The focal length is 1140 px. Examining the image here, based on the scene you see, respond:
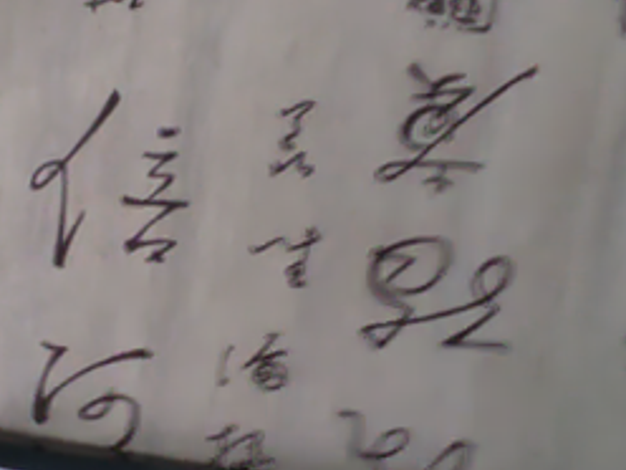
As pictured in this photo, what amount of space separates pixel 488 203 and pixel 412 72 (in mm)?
41

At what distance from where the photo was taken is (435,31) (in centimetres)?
31.2

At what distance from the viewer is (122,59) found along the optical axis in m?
0.311

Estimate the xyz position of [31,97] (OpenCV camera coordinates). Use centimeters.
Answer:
(-7.7, -3.8, 31.1)

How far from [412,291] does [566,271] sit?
1.66 inches

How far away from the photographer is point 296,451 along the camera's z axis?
1.061 ft

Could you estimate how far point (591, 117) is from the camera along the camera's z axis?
31.5cm

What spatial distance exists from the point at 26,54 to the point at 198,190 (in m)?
0.059

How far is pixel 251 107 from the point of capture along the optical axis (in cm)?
31.3

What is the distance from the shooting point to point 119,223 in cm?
31.6

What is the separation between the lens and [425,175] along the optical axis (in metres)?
0.316

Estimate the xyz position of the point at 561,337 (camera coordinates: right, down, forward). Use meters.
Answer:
(0.069, 0.029, 0.321)

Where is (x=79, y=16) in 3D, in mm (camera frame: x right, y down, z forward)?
(-63, -59, 309)

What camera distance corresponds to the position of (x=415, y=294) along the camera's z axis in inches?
12.58

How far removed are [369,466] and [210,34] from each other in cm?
12.9

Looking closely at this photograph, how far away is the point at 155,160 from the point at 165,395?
67 mm

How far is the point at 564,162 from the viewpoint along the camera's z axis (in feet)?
1.038

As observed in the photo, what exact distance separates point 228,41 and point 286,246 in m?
0.058
